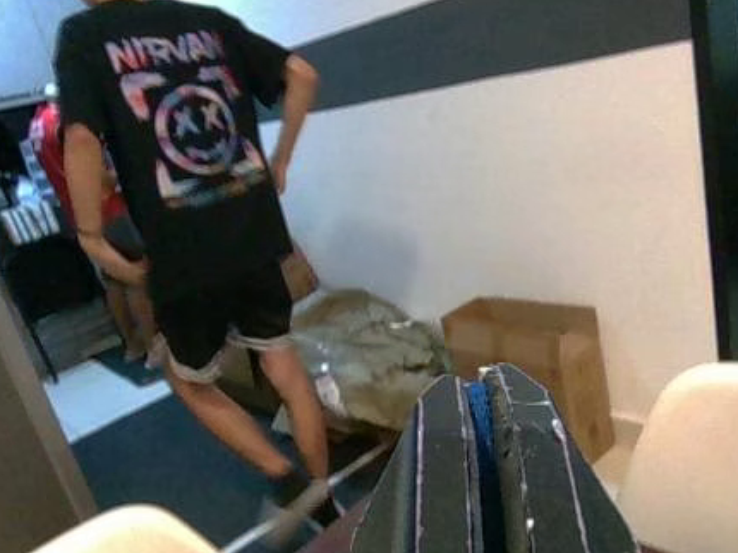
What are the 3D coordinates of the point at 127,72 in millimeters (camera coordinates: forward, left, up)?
(1472, 486, 411)

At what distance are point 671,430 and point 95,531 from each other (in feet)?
2.12

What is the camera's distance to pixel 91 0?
152.5 centimetres

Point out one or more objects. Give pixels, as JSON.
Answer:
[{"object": "person", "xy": [186, 189]}]

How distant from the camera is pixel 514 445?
84mm

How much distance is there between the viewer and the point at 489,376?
0.10 m

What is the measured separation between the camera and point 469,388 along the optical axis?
0.330 feet

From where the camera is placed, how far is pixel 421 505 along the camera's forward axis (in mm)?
73

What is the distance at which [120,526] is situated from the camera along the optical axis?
794mm

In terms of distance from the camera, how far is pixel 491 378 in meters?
0.10

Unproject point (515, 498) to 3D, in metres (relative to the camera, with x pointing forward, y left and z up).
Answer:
(0.076, -0.016, -0.025)

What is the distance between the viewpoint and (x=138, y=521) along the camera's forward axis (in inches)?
31.59
